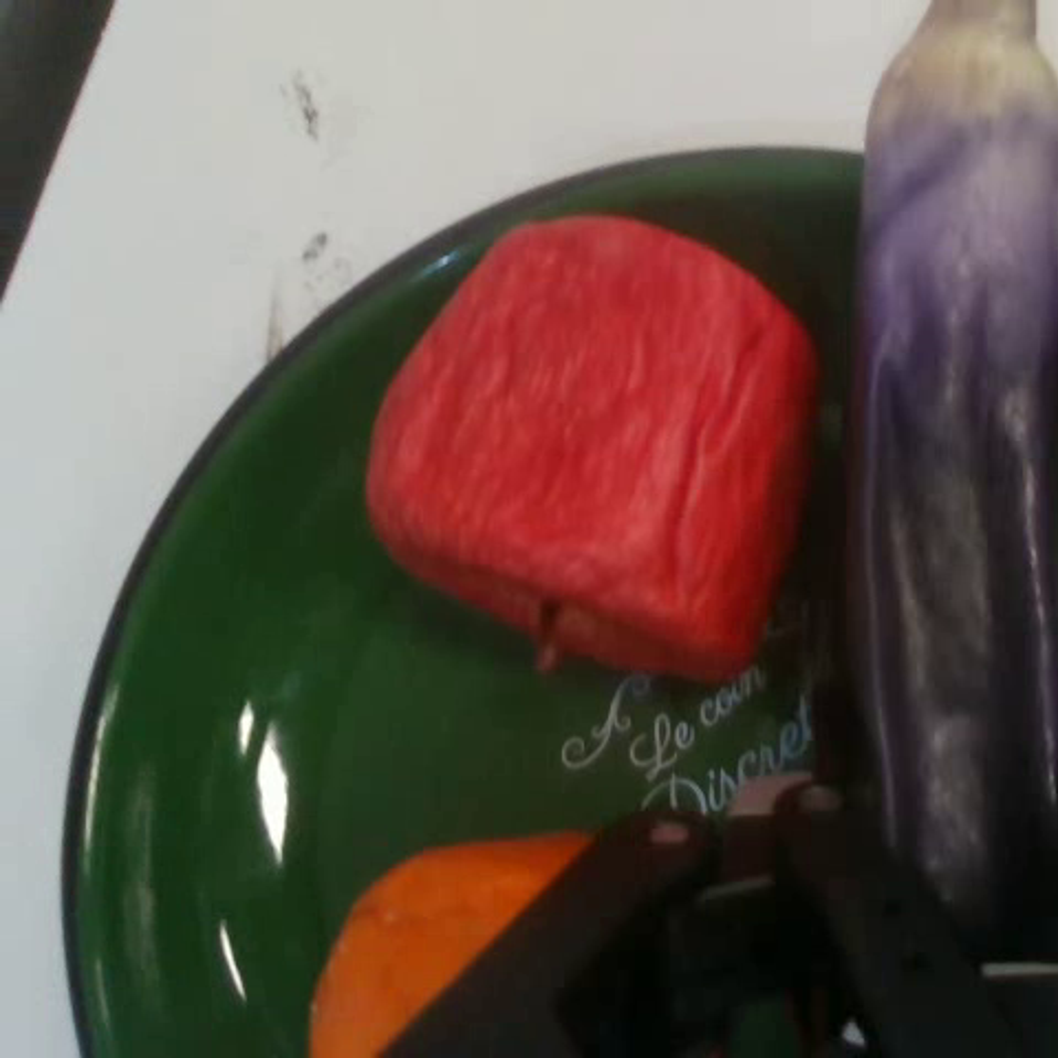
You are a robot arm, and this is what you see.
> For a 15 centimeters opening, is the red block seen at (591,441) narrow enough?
Yep
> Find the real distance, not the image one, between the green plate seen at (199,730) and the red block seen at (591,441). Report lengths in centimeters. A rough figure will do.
Best guess: 11 centimeters.
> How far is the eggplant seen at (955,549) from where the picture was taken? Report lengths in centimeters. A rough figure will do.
Roughly 16 centimeters.
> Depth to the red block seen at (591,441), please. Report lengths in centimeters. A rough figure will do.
20 centimeters from the camera.
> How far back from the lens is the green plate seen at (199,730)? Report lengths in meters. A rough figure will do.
Roughly 0.25 meters from the viewpoint.
